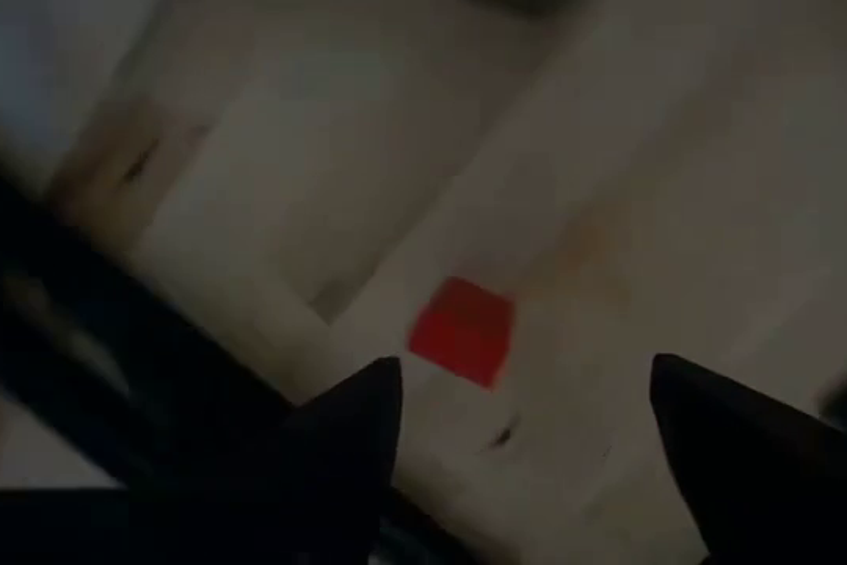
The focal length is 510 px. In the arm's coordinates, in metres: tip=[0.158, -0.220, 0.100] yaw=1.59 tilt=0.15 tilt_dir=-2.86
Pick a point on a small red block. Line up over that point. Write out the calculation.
Small red block: pixel (460, 336)
Spot straight below the gripper: (519, 280)
Error right in the image: about -0.020 m
Error up in the image: about -0.010 m
Image right, in the arm's axes = (cos(yaw), sin(yaw)) = (cos(1.59), sin(1.59)) = (-0.019, 1.000)
Image up, in the arm's axes = (-sin(yaw), cos(yaw)) = (-1.000, -0.019)
Move = error right * image right + error up * image up = -0.020 * (-0.019, 1.000) + (-0.010) * (-1.000, -0.019) = (0.010, -0.020) m
Goal = tip + move = (0.158, -0.220) + (0.010, -0.020) = (0.168, -0.240) m
Distance to move = sqrt(0.010^2 + (-0.020)^2) = 0.022 m
Lined up before moving (within 0.02 m)? 0.022 >= 0.02, so no
